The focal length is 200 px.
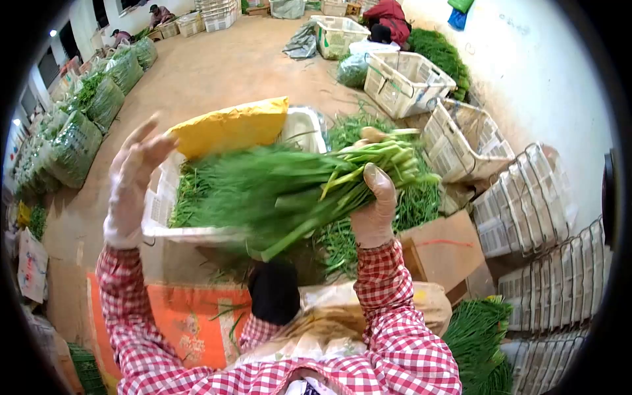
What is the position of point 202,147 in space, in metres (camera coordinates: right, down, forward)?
(-0.489, -0.235, 0.801)

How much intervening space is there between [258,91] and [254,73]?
30.5cm

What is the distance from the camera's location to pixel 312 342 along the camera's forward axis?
259 millimetres

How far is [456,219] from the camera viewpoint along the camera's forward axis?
72.0cm

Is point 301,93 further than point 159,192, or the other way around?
point 301,93

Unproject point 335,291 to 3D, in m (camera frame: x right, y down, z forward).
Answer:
(0.075, 0.278, 0.566)

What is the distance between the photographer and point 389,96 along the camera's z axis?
1.235 metres

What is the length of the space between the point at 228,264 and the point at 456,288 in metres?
0.999

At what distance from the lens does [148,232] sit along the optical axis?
1.616 feet

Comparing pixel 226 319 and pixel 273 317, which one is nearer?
pixel 273 317

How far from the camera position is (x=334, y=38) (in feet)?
4.773

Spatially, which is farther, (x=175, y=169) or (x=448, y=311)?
(x=175, y=169)

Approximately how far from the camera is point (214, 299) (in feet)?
2.410

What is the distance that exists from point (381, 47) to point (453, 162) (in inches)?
42.53

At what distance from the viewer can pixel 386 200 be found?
0.204m

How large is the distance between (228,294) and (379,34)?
8.077ft

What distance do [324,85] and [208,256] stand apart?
1424 mm

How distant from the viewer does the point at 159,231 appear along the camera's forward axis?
49.9 centimetres

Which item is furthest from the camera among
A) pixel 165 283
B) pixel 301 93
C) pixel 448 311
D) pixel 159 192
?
pixel 301 93

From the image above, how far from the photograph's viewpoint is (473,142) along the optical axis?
1191 millimetres

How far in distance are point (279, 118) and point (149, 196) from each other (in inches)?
23.81

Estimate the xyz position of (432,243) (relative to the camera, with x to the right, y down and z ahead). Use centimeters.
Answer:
(45.3, 16.2, 63.8)

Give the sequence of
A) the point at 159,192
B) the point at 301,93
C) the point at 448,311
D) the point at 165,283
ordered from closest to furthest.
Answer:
the point at 448,311 → the point at 159,192 → the point at 165,283 → the point at 301,93
